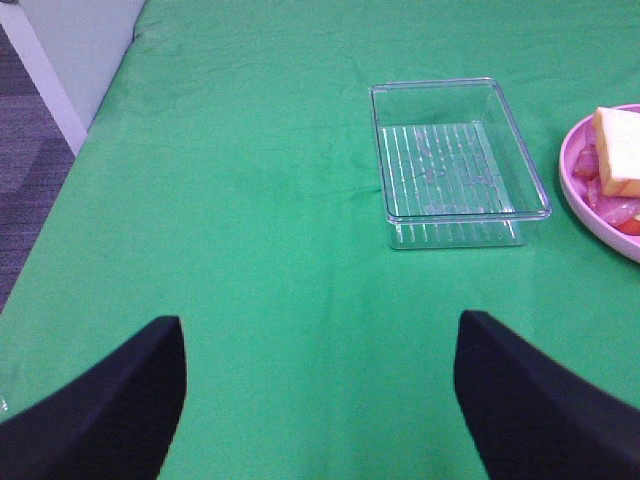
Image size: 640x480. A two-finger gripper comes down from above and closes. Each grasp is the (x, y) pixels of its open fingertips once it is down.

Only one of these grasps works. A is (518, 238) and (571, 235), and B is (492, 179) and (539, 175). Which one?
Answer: B

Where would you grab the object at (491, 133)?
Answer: [[480, 149], [530, 147]]

